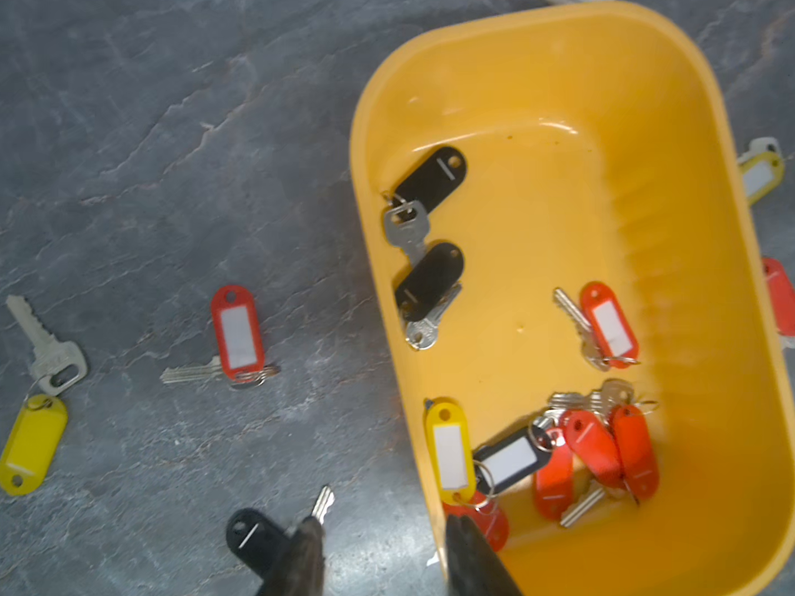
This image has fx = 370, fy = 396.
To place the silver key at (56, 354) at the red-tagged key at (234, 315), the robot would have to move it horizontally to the right in the image.
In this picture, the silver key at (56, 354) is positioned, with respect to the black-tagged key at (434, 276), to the left.
